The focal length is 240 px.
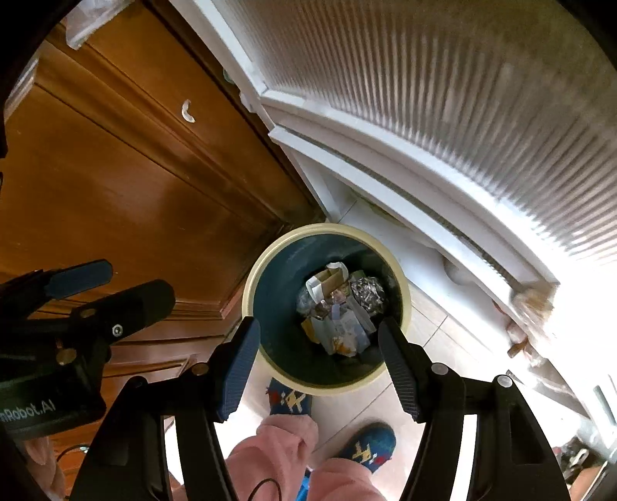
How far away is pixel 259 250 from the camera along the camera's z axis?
1.630ft

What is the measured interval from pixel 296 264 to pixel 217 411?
1.359ft

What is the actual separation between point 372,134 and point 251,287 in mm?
324

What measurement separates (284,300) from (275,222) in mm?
162

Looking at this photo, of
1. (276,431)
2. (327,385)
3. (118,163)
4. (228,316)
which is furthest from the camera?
(228,316)

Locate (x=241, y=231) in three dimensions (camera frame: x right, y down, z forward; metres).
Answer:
(-0.121, -0.041, 0.418)

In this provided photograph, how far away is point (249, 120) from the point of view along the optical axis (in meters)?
0.266

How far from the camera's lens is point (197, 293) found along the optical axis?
16.66 inches

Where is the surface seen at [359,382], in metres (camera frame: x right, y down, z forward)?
(0.067, 0.169, 0.280)

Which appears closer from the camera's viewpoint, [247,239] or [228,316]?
[247,239]

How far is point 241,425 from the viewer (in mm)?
568

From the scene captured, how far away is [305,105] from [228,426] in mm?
816

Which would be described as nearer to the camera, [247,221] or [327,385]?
[327,385]

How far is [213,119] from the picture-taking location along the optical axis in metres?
0.229

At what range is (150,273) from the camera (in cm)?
29.9

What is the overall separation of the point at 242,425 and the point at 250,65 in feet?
2.615

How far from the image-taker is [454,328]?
0.443m

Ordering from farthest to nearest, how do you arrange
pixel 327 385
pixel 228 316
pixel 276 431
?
1. pixel 228 316
2. pixel 276 431
3. pixel 327 385

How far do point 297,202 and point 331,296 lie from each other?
0.683ft

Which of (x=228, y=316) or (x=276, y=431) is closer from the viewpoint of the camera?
(x=276, y=431)

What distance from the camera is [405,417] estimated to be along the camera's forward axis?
44.2 centimetres

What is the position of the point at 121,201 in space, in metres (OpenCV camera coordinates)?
(-0.210, -0.059, 0.204)

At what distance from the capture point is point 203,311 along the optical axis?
469mm
